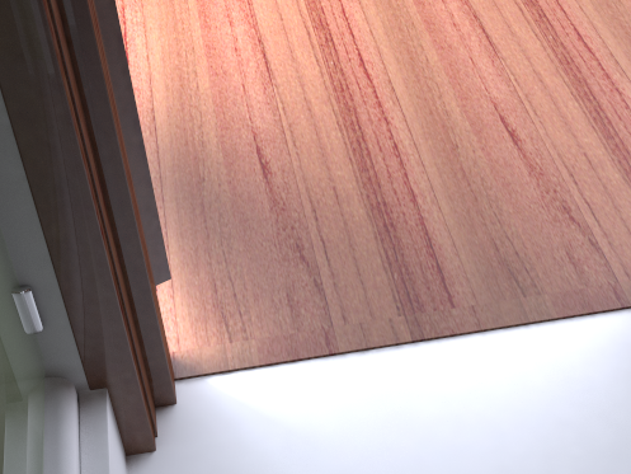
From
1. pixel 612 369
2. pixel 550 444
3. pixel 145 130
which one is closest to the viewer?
pixel 550 444

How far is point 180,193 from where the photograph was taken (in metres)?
1.88

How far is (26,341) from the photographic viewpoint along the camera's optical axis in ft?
4.05

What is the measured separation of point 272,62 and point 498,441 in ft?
3.29

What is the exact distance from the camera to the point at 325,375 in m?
1.55

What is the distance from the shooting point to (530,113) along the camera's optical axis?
6.58ft

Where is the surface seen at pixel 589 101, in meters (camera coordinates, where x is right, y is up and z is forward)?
(0.50, 0.25, 2.03)

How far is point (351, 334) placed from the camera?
160 cm

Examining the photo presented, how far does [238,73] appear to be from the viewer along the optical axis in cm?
216

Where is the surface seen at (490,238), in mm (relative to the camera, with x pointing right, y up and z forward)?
(273, -2, 1746)

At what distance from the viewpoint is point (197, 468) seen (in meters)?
1.43

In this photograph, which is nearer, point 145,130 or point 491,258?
point 491,258

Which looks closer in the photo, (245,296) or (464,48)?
(245,296)

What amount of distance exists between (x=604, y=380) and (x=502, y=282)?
236 mm

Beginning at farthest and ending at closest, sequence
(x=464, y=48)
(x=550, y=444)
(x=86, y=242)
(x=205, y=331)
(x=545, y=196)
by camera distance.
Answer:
(x=464, y=48) → (x=545, y=196) → (x=205, y=331) → (x=550, y=444) → (x=86, y=242)

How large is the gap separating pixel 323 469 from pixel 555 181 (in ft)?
2.29

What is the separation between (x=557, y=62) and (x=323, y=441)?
39.6 inches

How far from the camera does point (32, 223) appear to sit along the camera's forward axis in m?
1.21

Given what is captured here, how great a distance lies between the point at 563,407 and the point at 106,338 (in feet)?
1.97

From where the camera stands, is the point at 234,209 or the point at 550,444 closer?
the point at 550,444

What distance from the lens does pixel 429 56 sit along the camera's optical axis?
2.17m

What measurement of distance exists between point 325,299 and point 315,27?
796 millimetres

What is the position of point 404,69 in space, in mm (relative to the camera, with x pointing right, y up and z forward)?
(168, 313, 2141)
